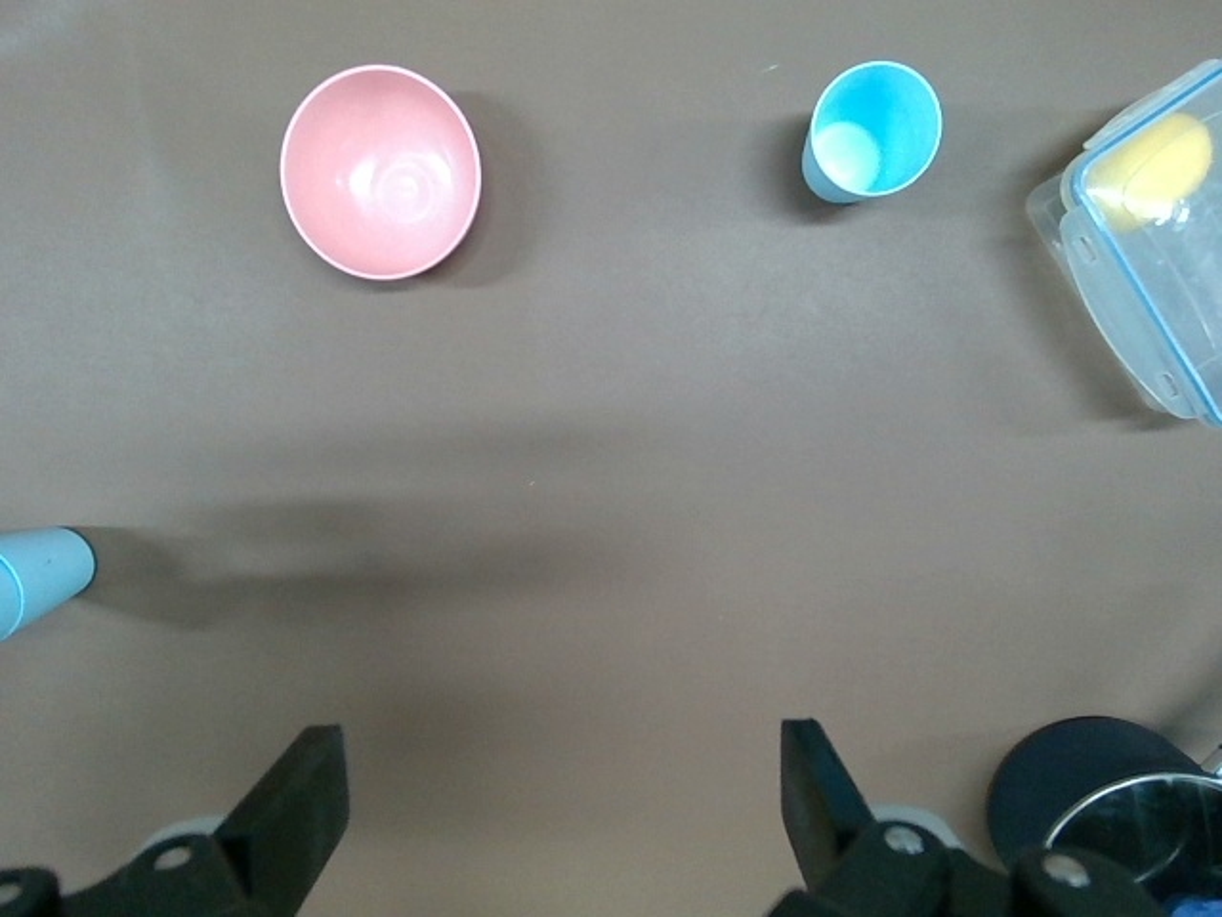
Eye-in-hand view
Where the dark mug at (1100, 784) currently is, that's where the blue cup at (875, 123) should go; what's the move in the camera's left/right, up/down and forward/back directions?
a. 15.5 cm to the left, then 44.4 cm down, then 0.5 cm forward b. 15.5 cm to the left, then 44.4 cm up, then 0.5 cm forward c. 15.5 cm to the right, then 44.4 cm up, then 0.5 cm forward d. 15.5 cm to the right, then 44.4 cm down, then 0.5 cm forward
d. 15.5 cm to the right, then 44.4 cm down, then 0.5 cm forward
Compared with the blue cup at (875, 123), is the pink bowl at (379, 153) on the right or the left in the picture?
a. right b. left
b. left
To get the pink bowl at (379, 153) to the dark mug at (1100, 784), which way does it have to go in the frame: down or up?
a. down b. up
a. down
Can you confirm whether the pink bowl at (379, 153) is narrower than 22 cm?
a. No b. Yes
b. Yes
